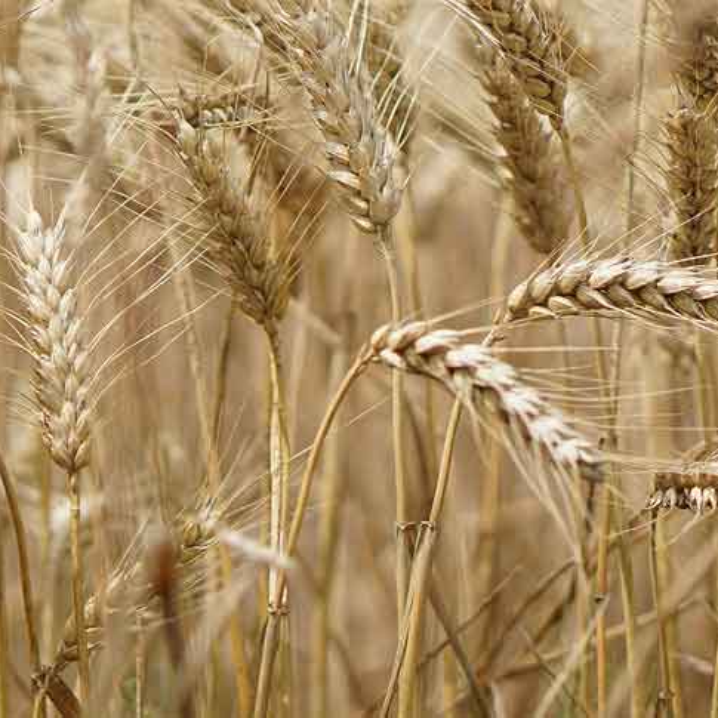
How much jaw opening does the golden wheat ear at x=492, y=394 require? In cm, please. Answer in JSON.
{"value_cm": 1.3}
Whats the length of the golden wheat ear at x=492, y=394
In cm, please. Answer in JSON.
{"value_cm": 7.3}
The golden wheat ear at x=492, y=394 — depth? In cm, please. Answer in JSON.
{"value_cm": 42.6}
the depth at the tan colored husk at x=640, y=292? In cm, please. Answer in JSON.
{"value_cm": 45.6}
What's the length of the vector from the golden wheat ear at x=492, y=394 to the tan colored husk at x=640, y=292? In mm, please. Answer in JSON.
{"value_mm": 63}
